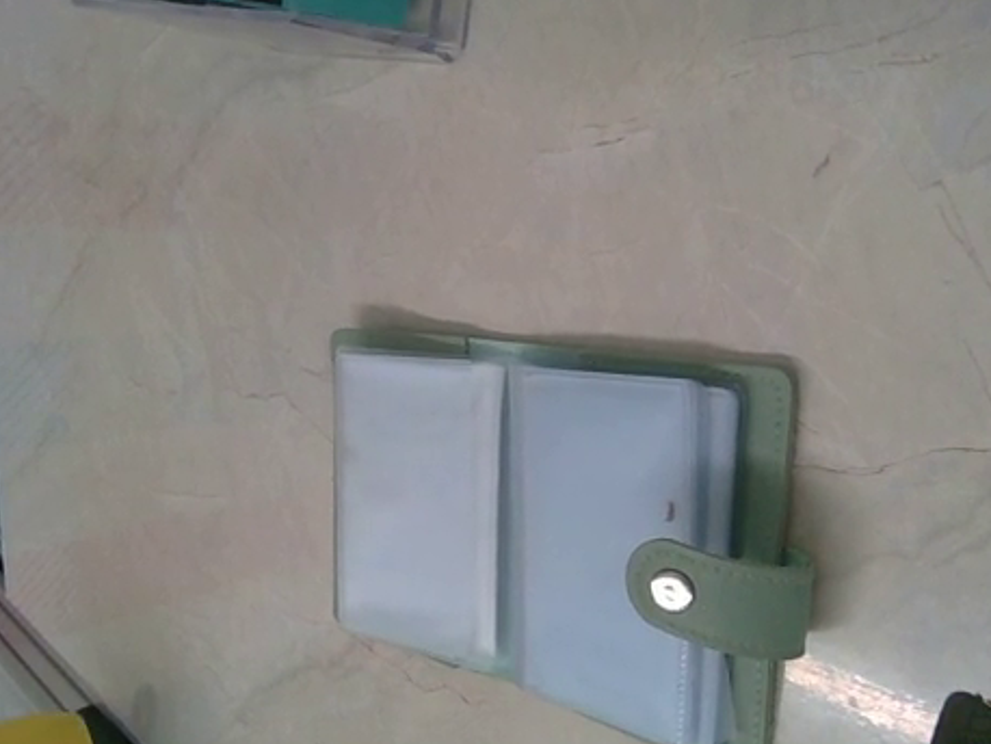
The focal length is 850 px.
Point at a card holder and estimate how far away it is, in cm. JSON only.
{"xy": [598, 435], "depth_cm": 21.3}
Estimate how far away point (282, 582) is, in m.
0.353
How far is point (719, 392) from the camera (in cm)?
19.5
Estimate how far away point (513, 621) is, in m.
0.249
